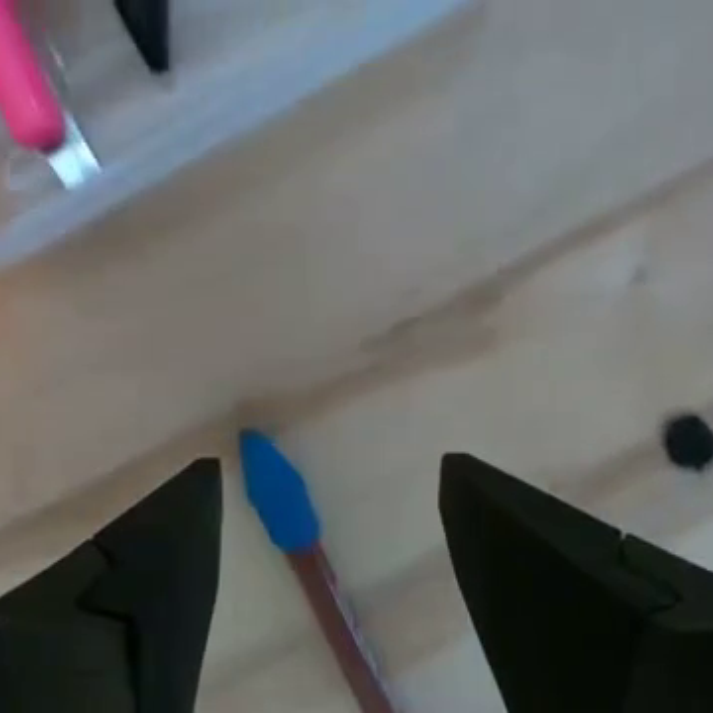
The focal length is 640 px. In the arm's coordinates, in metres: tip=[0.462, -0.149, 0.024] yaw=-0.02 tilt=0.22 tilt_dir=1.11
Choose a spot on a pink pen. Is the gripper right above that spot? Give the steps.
Pink pen: at (6, 58)
Going straight down, the gripper lands at: (319, 461)
Gap right in the picture ≈ -0.049 m
Gap up in the picture ≈ 0.066 m
Picture right, in the arm's axes = (cos(yaw), sin(yaw)) = (cos(-0.02), sin(-0.02)) = (1.000, -0.020)
Picture up, in the arm's axes = (-sin(yaw), cos(yaw)) = (0.020, 1.000)
Move = gap right · picture right + gap up · picture up = -0.049 · (1.000, -0.020) + 0.066 · (0.020, 1.000) = (-0.048, 0.067) m
Target = tip + move = (0.462, -0.149) + (-0.048, 0.067) = (0.414, -0.082) m
Distance to move = √((-0.048)² + 0.067²) = 0.082 m
Lined up (within 0.02 m)? 0.082 ≥ 0.02, so no
